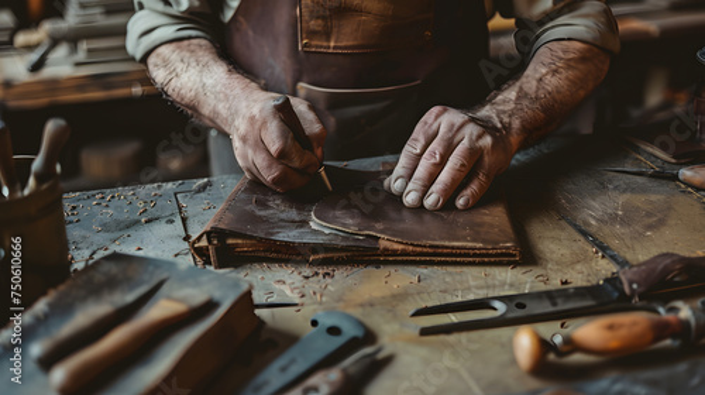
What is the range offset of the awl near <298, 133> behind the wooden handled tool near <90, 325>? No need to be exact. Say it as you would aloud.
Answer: Twenty-six centimetres.
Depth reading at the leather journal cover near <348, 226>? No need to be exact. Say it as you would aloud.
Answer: Eighty centimetres.
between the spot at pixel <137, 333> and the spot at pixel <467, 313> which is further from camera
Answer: The spot at pixel <467, 313>.
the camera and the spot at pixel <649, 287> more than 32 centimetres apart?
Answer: Yes.
